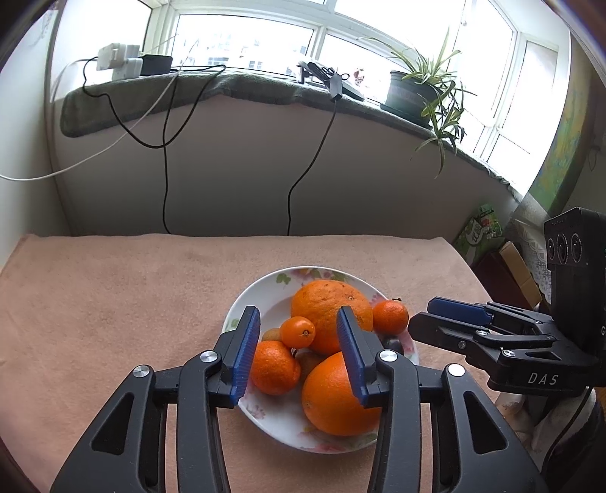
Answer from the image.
[INFO] lens-to-point at (327, 193) distance: 17.6in
[INFO] the point at (361, 115) distance from lens: 14.0in
[INFO] depth margin the point at (140, 322) over the point at (118, 363): 1.4in
